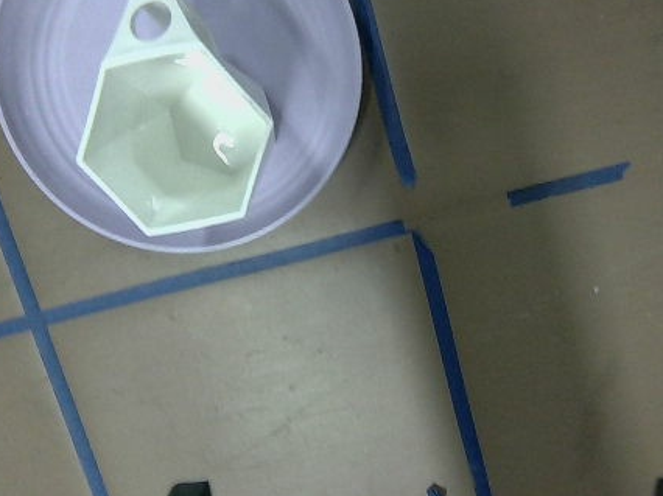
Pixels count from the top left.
the spot at (444, 436) z-depth - 0.460m
camera depth of the spot at (185, 258) - 0.441m
the spot at (444, 436) distance from the spot at (598, 22) - 0.269m
the spot at (517, 434) camera range - 0.457m
direct distance the spot at (517, 434)–the spot at (400, 384) - 0.082m
the spot at (598, 22) depth - 0.395m
the spot at (417, 331) depth - 0.445m
the spot at (234, 168) camera range - 0.416m
